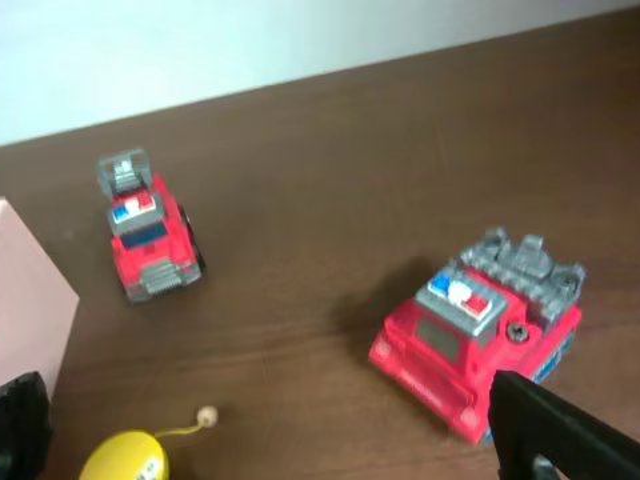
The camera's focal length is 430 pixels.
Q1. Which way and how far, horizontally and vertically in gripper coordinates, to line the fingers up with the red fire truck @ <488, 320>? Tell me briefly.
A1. Move the gripper 0.095 meters right and 0.034 meters down.

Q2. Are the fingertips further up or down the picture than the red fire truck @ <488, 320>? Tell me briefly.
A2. In the picture, the fingertips appear further down.

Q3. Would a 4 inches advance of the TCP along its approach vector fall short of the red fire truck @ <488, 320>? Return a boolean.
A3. False

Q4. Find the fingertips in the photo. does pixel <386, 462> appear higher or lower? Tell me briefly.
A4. Pixel <386, 462> is lower in the photo.

